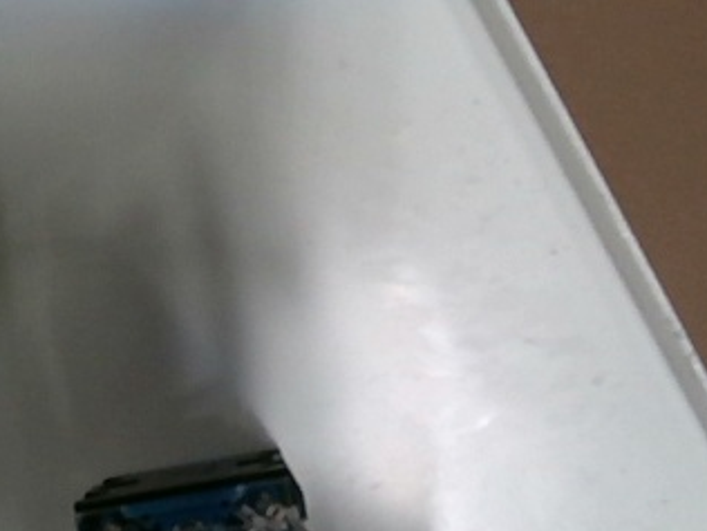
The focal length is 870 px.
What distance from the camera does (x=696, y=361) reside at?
0.182 m

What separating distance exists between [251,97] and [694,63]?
91 millimetres

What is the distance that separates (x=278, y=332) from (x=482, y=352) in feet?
0.134

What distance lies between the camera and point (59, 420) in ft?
0.541

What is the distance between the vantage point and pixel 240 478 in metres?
0.140

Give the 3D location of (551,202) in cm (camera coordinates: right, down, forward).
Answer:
(3.9, -1.2, 17.9)

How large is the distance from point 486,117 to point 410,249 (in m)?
0.030

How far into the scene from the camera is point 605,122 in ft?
0.603

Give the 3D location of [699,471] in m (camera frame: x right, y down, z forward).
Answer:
(0.071, 0.042, 0.180)

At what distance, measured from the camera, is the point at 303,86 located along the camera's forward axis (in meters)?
0.173

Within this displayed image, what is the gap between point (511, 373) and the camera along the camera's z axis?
176 mm

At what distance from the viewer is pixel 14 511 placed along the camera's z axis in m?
0.163

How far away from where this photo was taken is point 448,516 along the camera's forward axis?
172 millimetres

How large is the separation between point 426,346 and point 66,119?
8.3 centimetres

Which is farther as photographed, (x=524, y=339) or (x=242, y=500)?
(x=524, y=339)

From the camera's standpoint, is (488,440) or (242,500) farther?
(488,440)

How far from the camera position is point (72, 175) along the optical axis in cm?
16.7

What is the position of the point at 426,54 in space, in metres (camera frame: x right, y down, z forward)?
(0.014, -0.041, 0.177)

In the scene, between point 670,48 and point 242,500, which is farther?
point 670,48

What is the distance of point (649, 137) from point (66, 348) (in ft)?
0.411

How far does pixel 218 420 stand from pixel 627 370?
0.083 metres
